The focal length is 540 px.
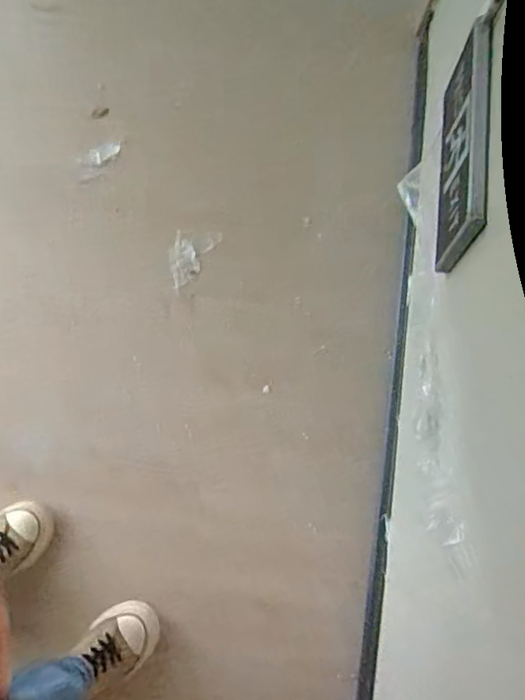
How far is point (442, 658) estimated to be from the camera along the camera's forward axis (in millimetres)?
854

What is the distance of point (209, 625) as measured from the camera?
3.036 ft

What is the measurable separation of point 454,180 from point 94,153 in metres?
0.782

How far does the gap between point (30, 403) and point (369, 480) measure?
673 millimetres

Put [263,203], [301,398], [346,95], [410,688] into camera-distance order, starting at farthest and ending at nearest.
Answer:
[346,95] > [263,203] > [301,398] > [410,688]

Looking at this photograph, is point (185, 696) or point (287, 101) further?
point (287, 101)

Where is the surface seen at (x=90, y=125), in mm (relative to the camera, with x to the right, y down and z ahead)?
(-379, -496, 1192)

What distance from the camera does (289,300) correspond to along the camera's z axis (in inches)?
42.68

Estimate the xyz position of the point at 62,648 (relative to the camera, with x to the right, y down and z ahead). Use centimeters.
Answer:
(-31.8, 47.2, 85.7)

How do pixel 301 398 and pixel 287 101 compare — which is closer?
pixel 301 398

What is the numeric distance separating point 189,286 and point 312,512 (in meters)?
0.512

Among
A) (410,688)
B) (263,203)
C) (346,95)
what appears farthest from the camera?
(346,95)

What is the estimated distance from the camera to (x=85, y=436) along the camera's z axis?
102.9 cm

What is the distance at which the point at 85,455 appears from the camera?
1006 millimetres

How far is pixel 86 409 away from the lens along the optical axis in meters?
1.063

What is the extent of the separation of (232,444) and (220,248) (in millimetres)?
407

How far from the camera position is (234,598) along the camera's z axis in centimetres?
93.9

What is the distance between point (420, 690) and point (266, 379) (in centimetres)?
56.6

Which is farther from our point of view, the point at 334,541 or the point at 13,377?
the point at 13,377

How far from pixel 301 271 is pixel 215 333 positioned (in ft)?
0.714

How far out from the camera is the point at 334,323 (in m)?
1.056

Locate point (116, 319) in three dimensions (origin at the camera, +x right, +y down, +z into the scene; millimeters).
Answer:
(-305, -64, 1134)

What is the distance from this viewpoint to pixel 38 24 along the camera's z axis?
129.1 centimetres
